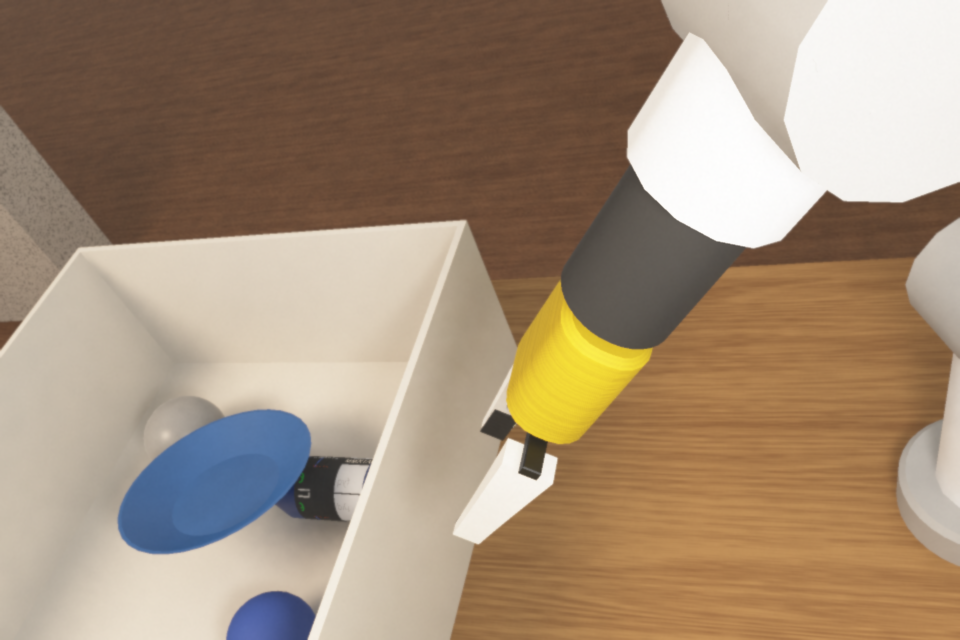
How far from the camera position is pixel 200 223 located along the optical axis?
274.1cm

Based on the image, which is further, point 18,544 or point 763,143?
point 18,544

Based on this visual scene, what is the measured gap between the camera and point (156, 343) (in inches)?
35.29

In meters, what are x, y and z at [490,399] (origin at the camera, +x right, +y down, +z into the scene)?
(0.009, 0.066, 0.705)

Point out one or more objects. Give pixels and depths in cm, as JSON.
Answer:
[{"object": "plate", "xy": [214, 481], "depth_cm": 70.9}]

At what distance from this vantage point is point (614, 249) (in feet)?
0.94

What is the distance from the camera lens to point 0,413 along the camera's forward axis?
2.373 ft

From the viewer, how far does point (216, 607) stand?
69.1 centimetres

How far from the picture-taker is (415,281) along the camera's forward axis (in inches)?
28.57

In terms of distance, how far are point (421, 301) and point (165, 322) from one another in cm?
29.4

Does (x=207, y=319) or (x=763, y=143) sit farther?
(x=207, y=319)

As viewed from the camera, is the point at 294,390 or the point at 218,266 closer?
the point at 218,266

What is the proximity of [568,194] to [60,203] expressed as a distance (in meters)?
1.43

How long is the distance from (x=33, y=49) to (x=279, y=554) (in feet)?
14.80

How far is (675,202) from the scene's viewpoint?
25.4 centimetres

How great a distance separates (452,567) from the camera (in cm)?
62.5

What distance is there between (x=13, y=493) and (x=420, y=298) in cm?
38.8

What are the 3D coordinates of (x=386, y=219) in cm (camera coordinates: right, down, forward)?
(-27.0, -29.0, 245.9)
